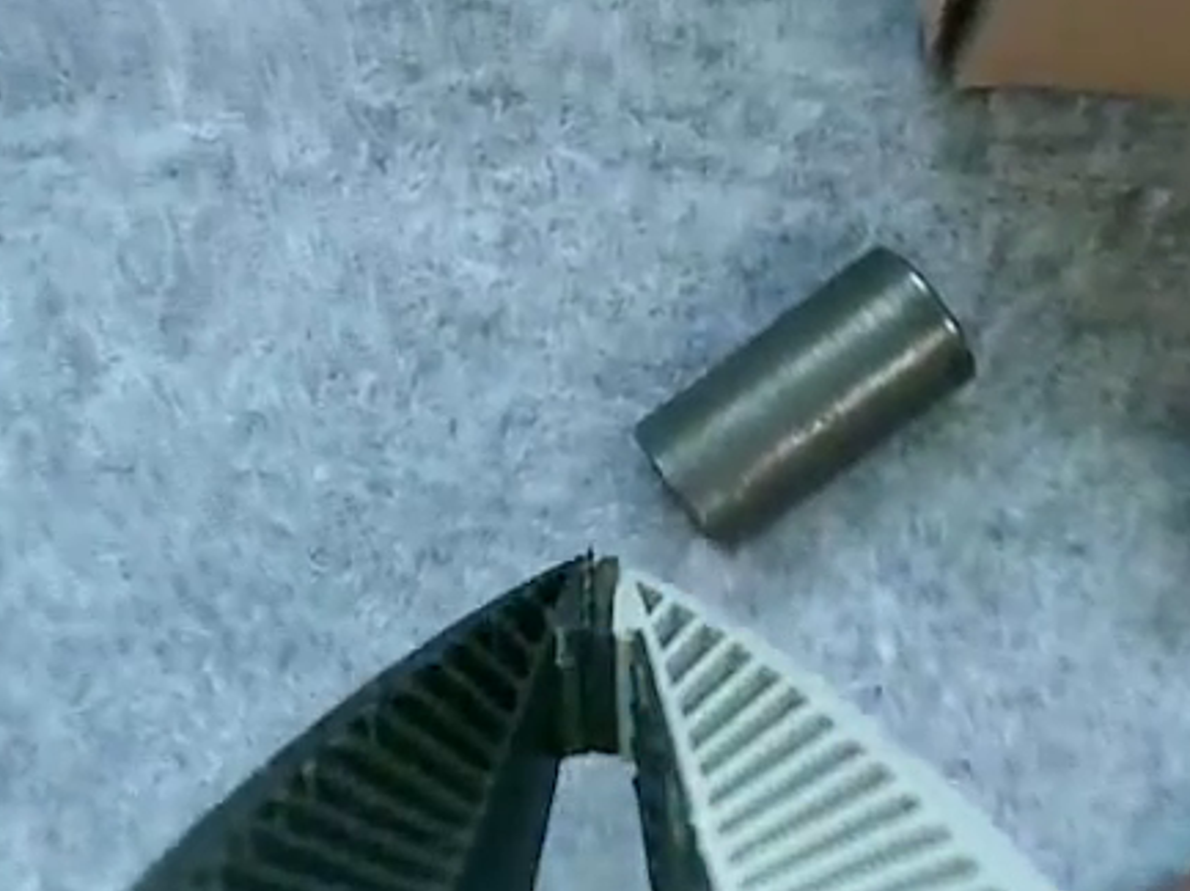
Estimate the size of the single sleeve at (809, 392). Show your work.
Physical size ≈ 3.3 cm
Edge pixels: (672, 490), (941, 298)
Apparent size = √((941 - 672)² + (490 - 298)²) = 330 px
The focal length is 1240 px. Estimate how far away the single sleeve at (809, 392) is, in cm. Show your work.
Distance from the camera = focal length · physical size / apparent size = 1240 · 3.3 / 330 = 12.4 cm
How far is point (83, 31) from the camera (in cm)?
14.8
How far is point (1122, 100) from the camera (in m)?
0.139
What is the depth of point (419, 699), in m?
0.105
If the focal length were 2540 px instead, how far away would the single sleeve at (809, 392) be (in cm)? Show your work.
Distance from the camera = focal length · physical size / apparent size = 2540 · 3.3 / 330 = 25.4 cm
